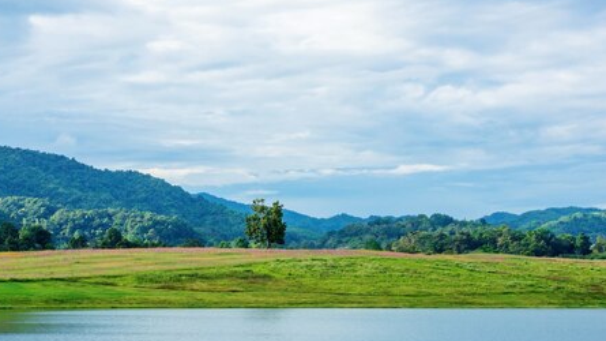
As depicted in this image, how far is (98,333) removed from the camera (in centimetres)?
6971

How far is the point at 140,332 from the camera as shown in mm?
71632

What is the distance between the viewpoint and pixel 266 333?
7220 centimetres

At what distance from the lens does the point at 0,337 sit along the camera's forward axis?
63824 mm

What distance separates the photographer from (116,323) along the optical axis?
258 ft
